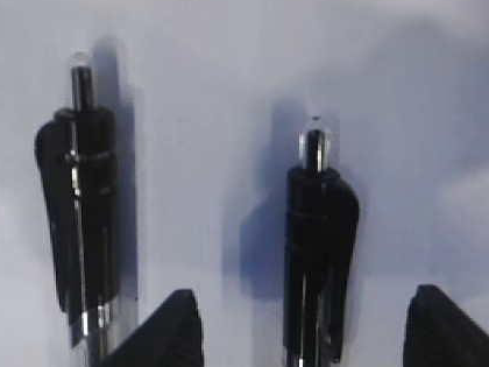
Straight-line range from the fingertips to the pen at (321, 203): 22 mm.
